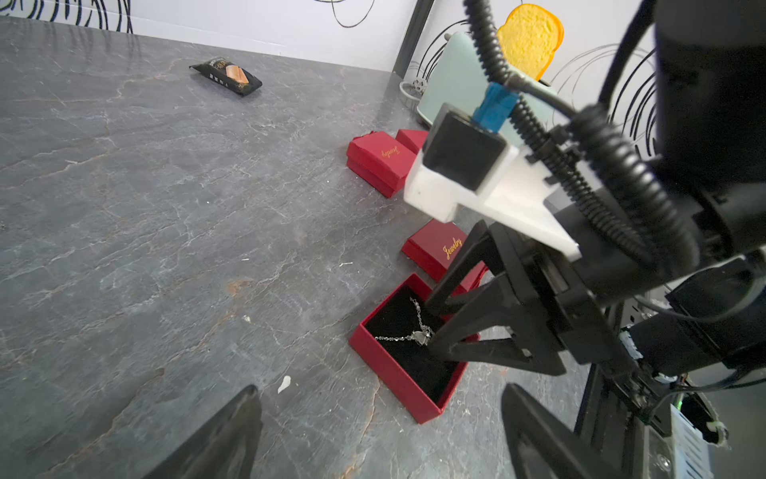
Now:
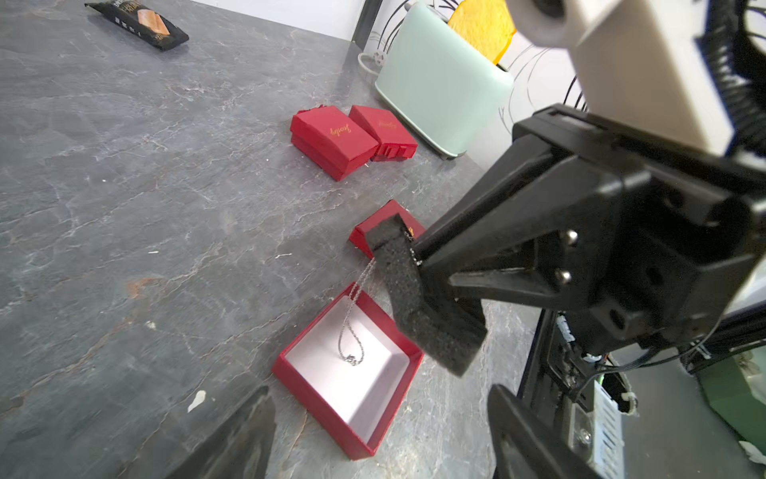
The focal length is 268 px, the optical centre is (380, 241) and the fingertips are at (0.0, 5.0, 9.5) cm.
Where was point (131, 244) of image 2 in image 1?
[229, 252]
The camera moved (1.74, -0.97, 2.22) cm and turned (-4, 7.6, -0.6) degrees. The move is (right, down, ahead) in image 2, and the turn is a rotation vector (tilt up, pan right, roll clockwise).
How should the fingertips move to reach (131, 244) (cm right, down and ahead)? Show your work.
In image 1: (229, 252)
Lens distortion: small
Without the rotation = (229, 252) rotated by (4, -7.6, 0.6) degrees = (178, 231)
Parallax in x = 178 - 131 = 47 px
Pixels from centre = 178 - 380 = -202 px
Depth = (focal length · move right - pixels from centre · move ahead) / parallax = (268 · 1.74 - (-202) · 2.22) / 47 = (466.32 - (-448.44)) / 47 = 914.76 / 47 = 19.5 cm
Right of the camera = (x - centre x) · depth / focal length = (131 - 380) · 19.5 / 268 = -18.1 cm
Down from the camera = (y - centre y) · depth / focal length = (244 - 241) · 19.5 / 268 = 0.2 cm
From the fingertips = (right, down, depth) - fingertips = (-18.1, 0.2, 19.5) - (0.0, 5.0, 9.5) = (-18.1, -4.8, 10.0) cm
Would the fingertips close on that exact spot? no
